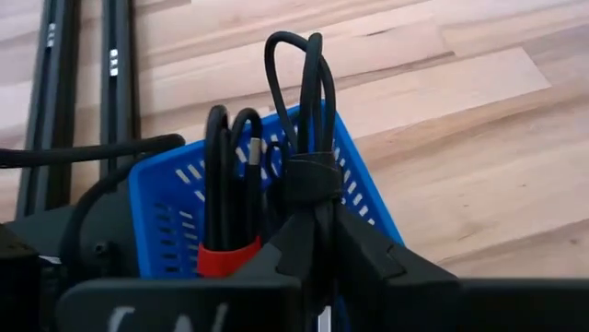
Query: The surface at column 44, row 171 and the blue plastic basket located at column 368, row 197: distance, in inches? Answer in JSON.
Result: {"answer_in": 8.6}
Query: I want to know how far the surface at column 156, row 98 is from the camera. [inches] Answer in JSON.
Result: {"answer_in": 9.6}
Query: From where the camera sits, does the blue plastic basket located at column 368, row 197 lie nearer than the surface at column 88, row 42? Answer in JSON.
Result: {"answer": true}
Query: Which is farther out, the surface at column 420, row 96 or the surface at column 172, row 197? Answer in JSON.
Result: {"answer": "surface at column 420, row 96"}
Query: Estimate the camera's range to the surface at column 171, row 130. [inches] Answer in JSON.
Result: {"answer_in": 9.1}
